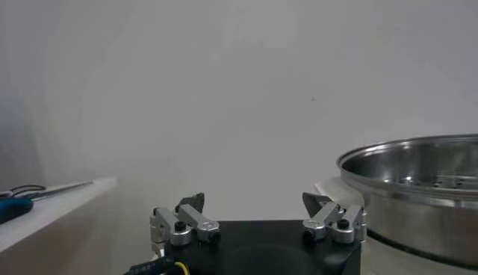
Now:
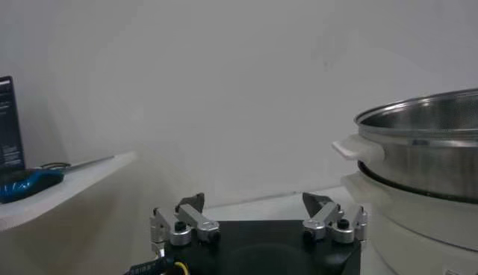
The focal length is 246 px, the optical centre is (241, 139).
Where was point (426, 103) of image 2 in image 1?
[406, 146]
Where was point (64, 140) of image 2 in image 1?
[42, 161]
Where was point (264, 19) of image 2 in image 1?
[253, 53]
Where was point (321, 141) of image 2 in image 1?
[306, 174]
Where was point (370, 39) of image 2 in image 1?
[354, 77]
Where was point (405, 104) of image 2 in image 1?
[386, 146]
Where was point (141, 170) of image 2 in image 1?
[121, 196]
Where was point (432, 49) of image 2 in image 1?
[412, 90]
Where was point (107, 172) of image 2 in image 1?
[83, 200]
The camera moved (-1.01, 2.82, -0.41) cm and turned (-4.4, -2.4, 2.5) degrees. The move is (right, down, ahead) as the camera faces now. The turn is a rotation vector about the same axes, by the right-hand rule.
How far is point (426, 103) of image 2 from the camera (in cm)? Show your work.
In image 1: (406, 146)
Lens distortion: small
Corrected for the turn = (406, 146) rotated by (4.4, 2.4, -2.5) degrees = (421, 119)
Shift in y = 119 - 103 = 16 px
Pixels from centre = 119 - 139 = -20 px
Depth = (focal length * move down - pixels from centre * move ahead) / shift = (246 * 2.82 - (-20) * (-0.41)) / 16 = (693.72 - 8.2) / 16 = 685.52 / 16 = 42.8 cm
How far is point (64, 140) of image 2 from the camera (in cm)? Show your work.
In image 1: (42, 161)
Lens distortion: small
Corrected for the turn = (42, 161) rotated by (4.4, 2.4, -2.5) degrees = (60, 150)
Shift in y = 150 - 140 = 10 px
Pixels from centre = 150 - 139 = 11 px
Depth = (focal length * move down - pixels from centre * move ahead) / shift = (246 * 2.82 - 11 * (-0.41)) / 10 = (693.72 - (-4.51)) / 10 = 698.23 / 10 = 69.8 cm
